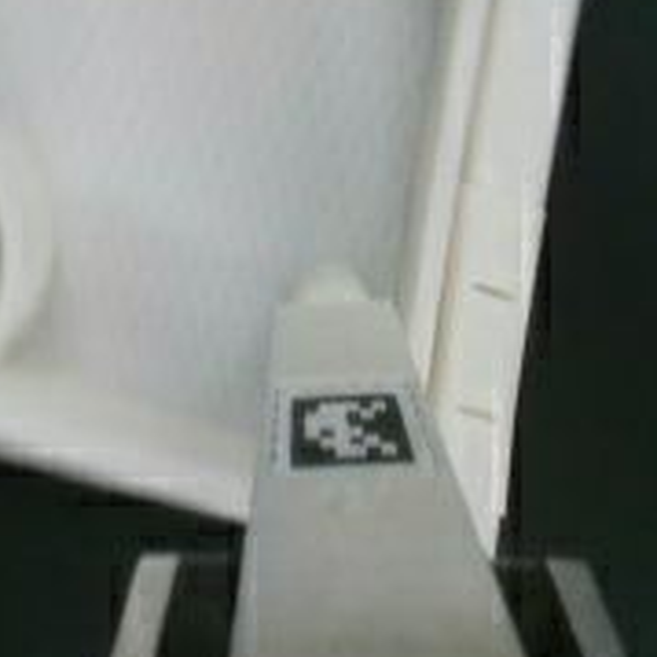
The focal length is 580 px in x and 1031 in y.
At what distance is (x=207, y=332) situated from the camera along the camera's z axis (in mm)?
179

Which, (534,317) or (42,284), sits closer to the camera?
(42,284)

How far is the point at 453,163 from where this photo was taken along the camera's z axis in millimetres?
155

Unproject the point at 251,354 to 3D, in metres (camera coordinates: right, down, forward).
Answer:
(-0.024, 0.005, 0.181)

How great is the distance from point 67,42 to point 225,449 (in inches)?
3.17

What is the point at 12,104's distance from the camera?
0.547ft

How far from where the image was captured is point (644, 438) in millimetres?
197

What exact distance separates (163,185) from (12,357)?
0.05 meters

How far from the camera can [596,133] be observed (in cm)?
18.3

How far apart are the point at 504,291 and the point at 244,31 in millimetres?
85

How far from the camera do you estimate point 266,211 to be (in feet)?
0.58

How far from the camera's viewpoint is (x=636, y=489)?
19.9cm

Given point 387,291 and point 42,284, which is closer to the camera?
point 42,284

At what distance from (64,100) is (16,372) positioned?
0.05 metres

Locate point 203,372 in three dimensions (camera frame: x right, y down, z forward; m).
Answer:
(-0.039, 0.008, 0.180)

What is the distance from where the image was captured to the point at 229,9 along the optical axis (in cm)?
16.7

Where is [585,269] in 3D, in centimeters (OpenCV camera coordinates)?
(8.3, -1.1, 18.8)

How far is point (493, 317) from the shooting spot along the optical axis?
159 millimetres

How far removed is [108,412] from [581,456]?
0.496 feet

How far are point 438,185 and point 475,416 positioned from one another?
0.04 meters

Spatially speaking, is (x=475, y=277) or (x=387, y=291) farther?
(x=387, y=291)
